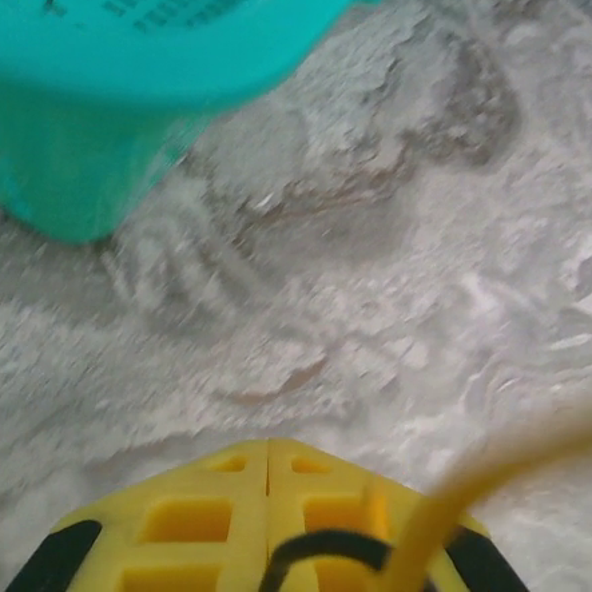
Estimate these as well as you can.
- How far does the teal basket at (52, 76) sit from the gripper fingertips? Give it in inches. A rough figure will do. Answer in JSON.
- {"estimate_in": 3}
